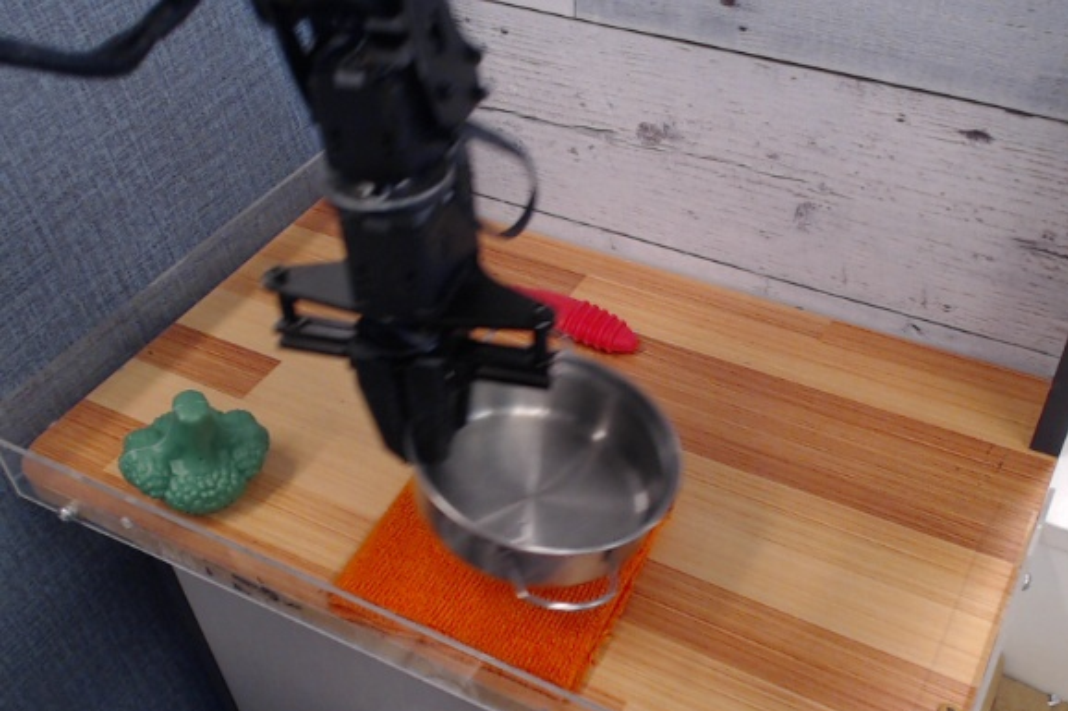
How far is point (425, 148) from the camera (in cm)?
33.2
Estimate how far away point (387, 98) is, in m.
0.311
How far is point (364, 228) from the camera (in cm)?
34.3
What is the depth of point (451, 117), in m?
0.327
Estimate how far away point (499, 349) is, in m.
0.376
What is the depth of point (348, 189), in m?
0.333
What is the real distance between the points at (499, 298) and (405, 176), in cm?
5.6
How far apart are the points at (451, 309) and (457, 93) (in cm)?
6.9
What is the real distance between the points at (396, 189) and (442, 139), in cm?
2.0
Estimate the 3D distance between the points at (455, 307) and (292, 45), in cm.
9.3
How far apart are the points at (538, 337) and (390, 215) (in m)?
0.064
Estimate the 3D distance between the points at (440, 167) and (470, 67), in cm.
3.0
